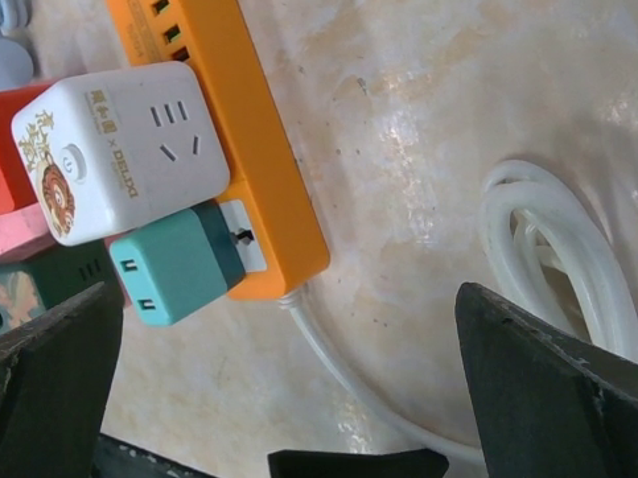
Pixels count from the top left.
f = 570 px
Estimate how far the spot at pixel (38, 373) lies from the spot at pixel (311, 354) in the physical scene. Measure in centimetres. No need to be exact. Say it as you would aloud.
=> Twenty-one centimetres.
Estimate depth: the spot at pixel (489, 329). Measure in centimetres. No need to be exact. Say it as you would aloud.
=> Twelve centimetres.
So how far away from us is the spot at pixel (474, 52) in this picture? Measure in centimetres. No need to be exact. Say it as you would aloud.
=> Nineteen centimetres.
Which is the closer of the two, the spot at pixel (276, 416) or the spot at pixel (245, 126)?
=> The spot at pixel (245, 126).
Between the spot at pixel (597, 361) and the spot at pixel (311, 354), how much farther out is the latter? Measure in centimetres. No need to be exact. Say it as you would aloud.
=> Twenty-one centimetres.
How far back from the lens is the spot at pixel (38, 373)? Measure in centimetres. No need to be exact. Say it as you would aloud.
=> Ten centimetres.
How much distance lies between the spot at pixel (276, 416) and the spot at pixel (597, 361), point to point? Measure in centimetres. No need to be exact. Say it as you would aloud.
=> Twenty-eight centimetres.
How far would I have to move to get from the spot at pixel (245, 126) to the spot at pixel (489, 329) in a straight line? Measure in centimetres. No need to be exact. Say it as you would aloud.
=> Fifteen centimetres.
